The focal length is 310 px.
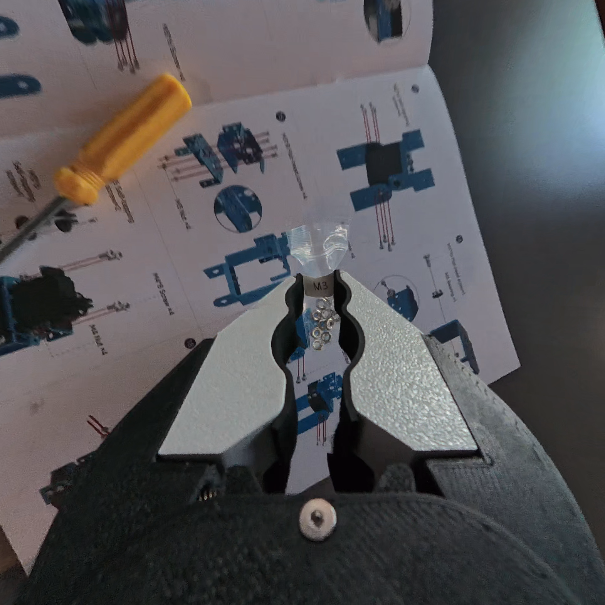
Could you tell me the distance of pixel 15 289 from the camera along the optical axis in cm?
14.4

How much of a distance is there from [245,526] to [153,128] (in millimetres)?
158

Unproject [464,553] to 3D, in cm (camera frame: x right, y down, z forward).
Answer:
(2.4, 3.7, 4.5)

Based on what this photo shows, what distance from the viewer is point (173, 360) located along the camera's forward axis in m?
0.159

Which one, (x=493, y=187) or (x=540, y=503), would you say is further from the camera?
(x=493, y=187)

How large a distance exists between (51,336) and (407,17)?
252mm

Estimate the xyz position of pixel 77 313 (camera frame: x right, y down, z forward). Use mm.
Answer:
(-102, 5, 150)

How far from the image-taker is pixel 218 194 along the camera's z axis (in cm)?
16.4

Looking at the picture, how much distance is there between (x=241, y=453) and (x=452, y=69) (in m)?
0.253

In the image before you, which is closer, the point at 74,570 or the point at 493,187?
the point at 74,570

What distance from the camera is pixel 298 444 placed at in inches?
6.80

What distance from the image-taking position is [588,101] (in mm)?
227

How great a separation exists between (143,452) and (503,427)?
3.04 inches

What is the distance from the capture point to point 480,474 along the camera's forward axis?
5.8 centimetres

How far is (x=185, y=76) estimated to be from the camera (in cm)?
15.5

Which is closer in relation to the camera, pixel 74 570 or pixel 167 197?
pixel 74 570

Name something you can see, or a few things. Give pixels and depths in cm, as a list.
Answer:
- open instruction booklet (233, 93): 16.4 cm
- yellow-handled screwdriver (121, 141): 14.0 cm

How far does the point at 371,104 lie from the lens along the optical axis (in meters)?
0.183
